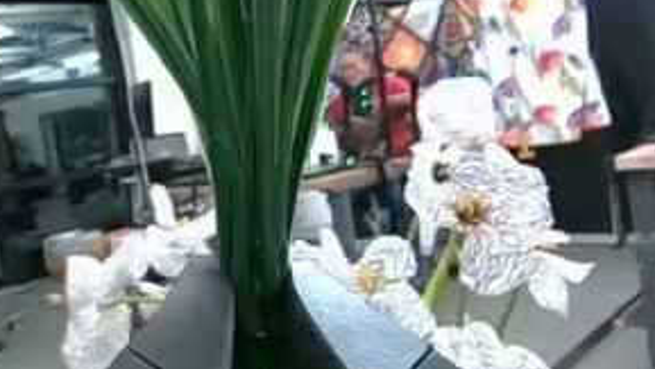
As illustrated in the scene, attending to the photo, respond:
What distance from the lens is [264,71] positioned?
0.110m

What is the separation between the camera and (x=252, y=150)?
4.30 inches

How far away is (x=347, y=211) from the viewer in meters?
3.241

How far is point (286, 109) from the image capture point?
111 mm

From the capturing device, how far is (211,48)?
0.110 metres

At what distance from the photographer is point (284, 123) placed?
4.35 inches
